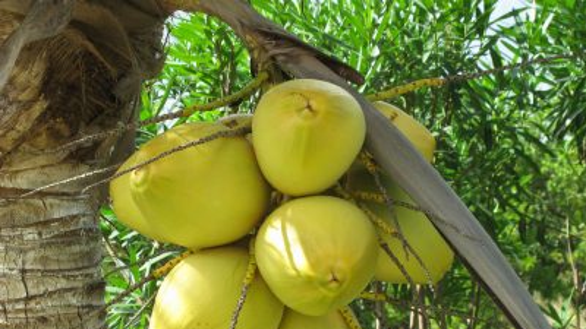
Q1. In this image, is the yellow coconut near (192, 189) narrower than 0.1 metres?
A1. Nope.

